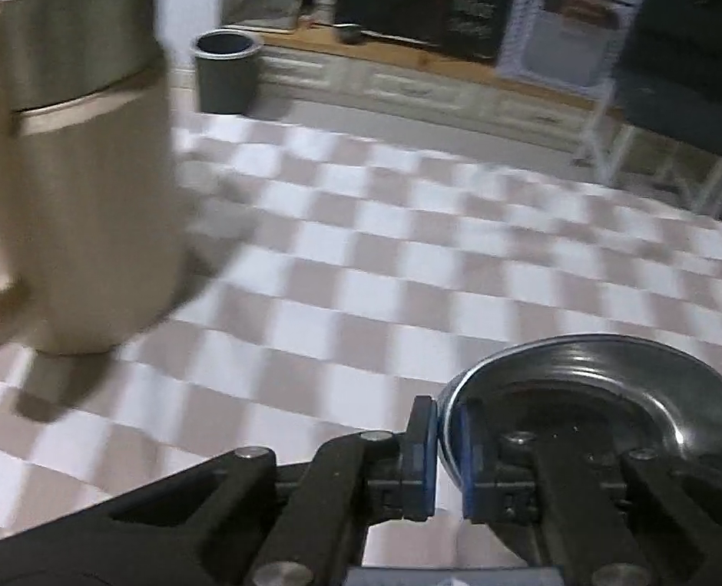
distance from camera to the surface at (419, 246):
40.8 centimeters
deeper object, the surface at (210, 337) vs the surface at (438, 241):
the surface at (438, 241)
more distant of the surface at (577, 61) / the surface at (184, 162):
the surface at (577, 61)
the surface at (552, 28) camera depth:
165.7 centimeters
